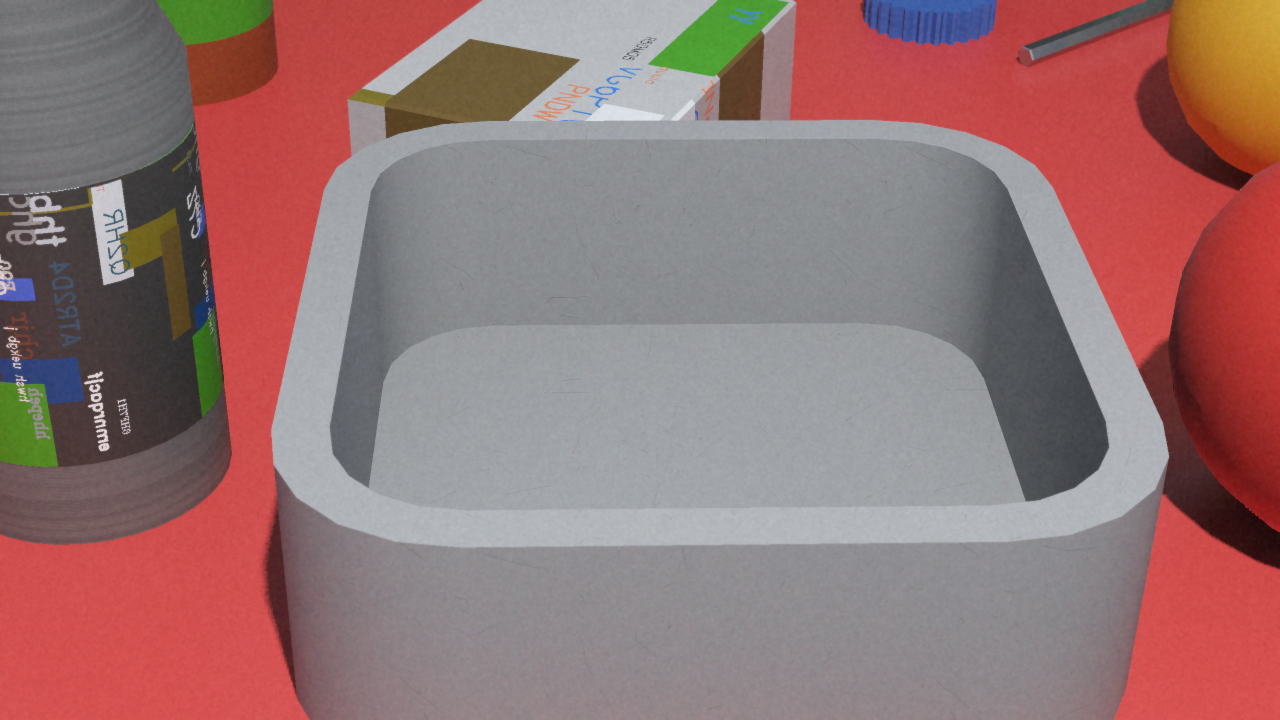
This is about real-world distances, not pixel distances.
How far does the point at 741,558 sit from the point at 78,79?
0.378 ft

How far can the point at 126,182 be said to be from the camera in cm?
28.8

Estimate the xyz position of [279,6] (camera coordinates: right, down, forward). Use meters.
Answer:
(-0.092, -0.090, 0.507)

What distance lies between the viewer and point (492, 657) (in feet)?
0.845

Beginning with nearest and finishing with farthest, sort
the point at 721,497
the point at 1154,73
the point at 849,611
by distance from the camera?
the point at 849,611
the point at 721,497
the point at 1154,73

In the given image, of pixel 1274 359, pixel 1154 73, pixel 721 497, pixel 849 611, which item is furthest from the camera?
pixel 1154 73

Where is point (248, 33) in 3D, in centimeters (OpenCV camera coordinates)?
(-8.9, -7.4, 45.5)

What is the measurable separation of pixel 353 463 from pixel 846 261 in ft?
0.353

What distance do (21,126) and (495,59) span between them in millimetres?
144

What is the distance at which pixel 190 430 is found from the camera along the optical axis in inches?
12.47

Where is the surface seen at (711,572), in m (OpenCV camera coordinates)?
(0.009, 0.027, 0.252)

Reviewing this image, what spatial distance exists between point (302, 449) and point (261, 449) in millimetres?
74

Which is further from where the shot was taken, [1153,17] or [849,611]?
[1153,17]

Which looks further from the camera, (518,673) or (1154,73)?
(1154,73)

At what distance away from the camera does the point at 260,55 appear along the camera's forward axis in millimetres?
461

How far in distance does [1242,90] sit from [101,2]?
0.230 meters

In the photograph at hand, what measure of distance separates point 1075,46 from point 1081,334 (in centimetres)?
21.2

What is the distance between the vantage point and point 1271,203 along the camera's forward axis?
0.297 m

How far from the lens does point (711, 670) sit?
10.24 inches

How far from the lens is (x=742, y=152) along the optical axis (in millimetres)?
351

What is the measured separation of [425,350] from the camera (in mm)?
360

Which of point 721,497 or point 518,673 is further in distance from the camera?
point 721,497

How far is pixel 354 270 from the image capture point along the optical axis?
1.010ft
